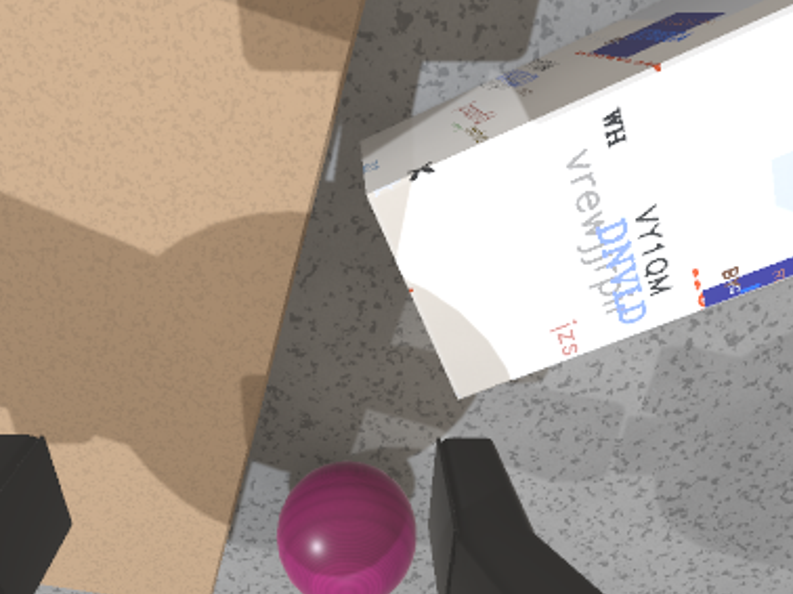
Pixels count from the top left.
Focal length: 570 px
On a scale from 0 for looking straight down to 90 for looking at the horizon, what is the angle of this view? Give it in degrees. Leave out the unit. 26
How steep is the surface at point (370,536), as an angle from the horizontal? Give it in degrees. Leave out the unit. 48
